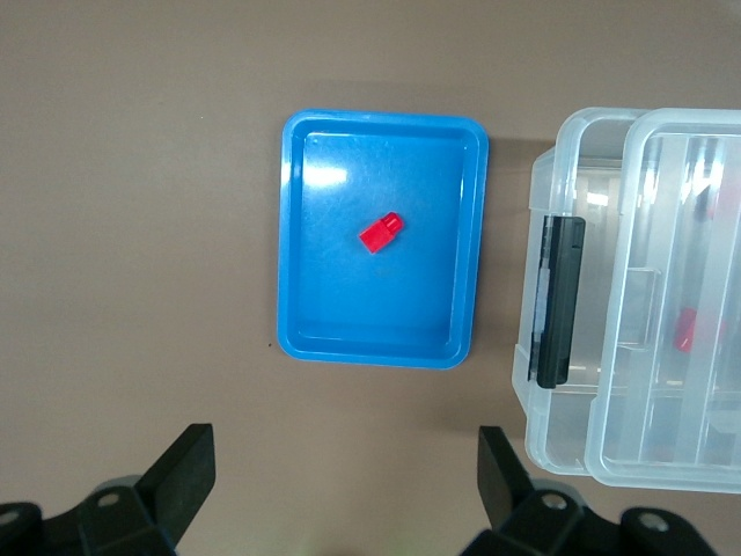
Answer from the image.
The blue tray has a width of 27.0cm.
Comparing the small red block and the black latch, the more distant object is the small red block.
Along the camera's viewing axis, the blue tray is 61.5cm out.
